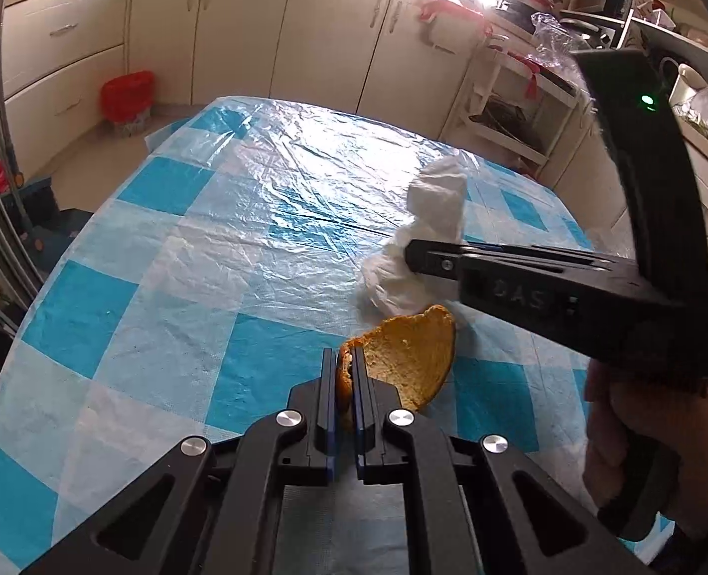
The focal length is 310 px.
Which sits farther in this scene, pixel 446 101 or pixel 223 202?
pixel 446 101

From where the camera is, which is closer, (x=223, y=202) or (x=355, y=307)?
(x=355, y=307)

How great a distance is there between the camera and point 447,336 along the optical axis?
0.130 metres

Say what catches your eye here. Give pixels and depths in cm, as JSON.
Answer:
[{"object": "blue-and-white checked tablecloth", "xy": [141, 305], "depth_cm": 12.3}, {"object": "tissue", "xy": [435, 206], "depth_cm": 16.6}, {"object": "red bin", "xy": [128, 101], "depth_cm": 79.9}]

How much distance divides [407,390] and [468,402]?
4.5 cm

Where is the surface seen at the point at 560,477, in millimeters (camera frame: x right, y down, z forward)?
(119, 107, 120)

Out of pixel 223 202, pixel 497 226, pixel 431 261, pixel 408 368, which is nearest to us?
pixel 408 368

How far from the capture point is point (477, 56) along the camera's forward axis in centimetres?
86.4

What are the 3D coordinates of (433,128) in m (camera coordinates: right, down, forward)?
(0.344, -0.666, 1.147)

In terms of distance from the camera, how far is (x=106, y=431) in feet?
0.272

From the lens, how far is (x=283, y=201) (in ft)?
0.655

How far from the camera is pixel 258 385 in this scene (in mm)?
121

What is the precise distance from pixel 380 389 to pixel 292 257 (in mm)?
100

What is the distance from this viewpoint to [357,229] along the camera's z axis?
0.202 m

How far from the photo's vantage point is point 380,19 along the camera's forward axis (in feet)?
2.631

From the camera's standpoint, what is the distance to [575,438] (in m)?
0.138

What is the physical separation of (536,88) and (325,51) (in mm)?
774

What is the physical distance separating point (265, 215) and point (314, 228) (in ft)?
0.106
